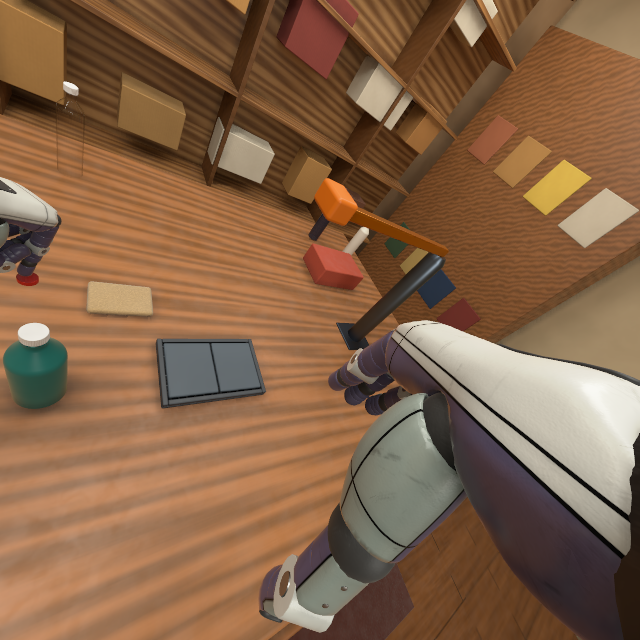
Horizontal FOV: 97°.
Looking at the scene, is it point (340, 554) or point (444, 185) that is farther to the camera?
point (444, 185)

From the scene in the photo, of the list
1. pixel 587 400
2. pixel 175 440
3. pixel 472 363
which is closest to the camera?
pixel 587 400

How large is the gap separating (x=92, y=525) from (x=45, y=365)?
0.917ft

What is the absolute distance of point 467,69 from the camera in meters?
2.027

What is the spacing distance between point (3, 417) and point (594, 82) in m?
3.026

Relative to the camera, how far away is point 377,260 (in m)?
2.946

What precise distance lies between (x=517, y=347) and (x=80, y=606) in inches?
105.60

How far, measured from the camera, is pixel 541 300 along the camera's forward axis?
6.142ft

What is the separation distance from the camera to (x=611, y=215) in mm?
1633

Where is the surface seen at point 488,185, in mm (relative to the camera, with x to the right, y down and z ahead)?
(1291, -1031, 2156)

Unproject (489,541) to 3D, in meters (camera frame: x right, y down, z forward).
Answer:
(1.212, 1.584, 2.012)

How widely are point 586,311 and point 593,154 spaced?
99.7 cm

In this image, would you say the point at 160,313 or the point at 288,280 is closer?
the point at 160,313

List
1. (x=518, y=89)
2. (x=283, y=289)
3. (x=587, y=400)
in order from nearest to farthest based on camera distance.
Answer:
(x=587, y=400) → (x=283, y=289) → (x=518, y=89)

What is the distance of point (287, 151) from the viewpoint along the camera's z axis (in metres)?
2.038

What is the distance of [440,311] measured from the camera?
239.9 centimetres

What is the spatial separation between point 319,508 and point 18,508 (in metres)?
0.563

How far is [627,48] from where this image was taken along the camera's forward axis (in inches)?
73.50

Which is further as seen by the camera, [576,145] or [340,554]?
[576,145]

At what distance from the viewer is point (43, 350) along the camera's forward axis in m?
0.445

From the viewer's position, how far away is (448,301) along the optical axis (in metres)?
2.350

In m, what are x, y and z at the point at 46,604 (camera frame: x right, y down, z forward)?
(-0.392, 0.407, 0.403)

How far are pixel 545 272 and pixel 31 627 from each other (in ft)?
8.228
